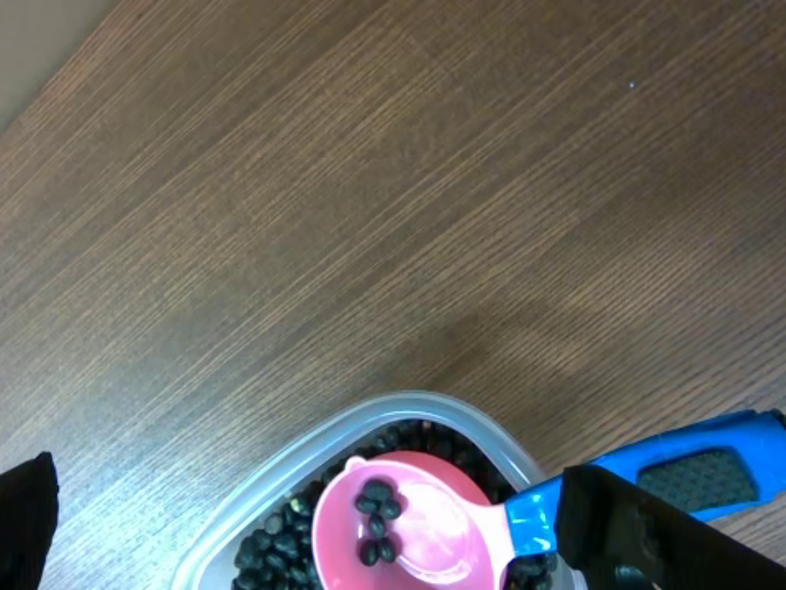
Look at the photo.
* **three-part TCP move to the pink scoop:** right 49 mm, then down 91 mm, then forward 71 mm
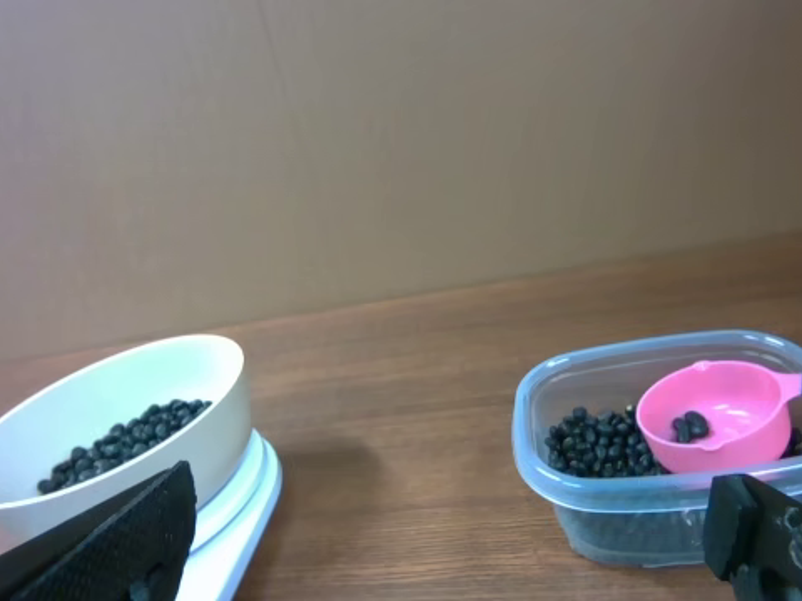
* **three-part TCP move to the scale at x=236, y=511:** left 138 mm, then down 185 mm, then forward 174 mm
